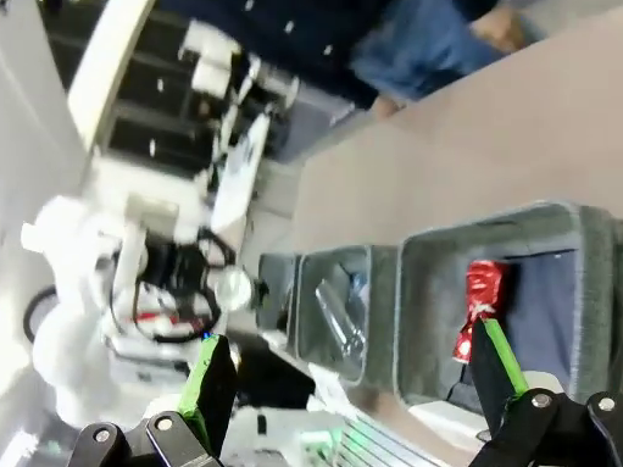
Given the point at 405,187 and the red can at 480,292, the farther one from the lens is the point at 405,187.
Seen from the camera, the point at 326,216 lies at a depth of 1.154 metres.
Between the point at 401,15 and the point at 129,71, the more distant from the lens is the point at 129,71.
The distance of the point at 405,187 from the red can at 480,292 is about 0.344 metres.
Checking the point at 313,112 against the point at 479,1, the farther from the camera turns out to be the point at 313,112.
